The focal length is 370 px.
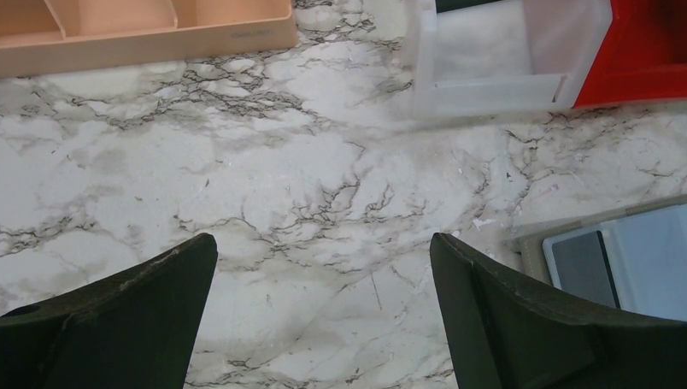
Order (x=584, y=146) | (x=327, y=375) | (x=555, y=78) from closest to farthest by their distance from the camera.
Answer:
(x=555, y=78), (x=327, y=375), (x=584, y=146)

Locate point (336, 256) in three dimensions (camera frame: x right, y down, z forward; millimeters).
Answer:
(-6, 48, 289)

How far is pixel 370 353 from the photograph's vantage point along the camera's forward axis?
0.283 meters

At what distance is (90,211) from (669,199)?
46.3cm

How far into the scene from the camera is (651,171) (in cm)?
30.0

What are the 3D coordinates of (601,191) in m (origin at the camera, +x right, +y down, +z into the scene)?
(0.209, -0.003, 0.297)

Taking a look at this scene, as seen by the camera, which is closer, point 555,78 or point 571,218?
point 555,78

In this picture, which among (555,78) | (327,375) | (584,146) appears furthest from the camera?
(584,146)

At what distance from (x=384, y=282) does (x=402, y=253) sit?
1.04 inches

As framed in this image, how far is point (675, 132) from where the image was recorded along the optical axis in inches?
11.94

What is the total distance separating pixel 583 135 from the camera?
302 mm

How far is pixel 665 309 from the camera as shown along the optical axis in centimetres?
28.1

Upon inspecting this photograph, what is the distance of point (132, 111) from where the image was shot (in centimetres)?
29.8

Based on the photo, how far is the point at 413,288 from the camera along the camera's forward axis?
288 millimetres

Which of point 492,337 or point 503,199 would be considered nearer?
point 492,337

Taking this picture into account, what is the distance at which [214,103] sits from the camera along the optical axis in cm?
30.0

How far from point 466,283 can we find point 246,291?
214mm

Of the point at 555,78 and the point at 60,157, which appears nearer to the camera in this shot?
the point at 555,78

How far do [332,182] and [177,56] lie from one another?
162 millimetres

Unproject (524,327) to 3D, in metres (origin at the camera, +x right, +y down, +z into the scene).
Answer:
(0.038, 0.028, 0.077)

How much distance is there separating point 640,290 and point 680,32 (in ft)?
0.708

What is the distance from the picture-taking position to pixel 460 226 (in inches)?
11.54

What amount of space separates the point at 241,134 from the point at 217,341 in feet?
0.532
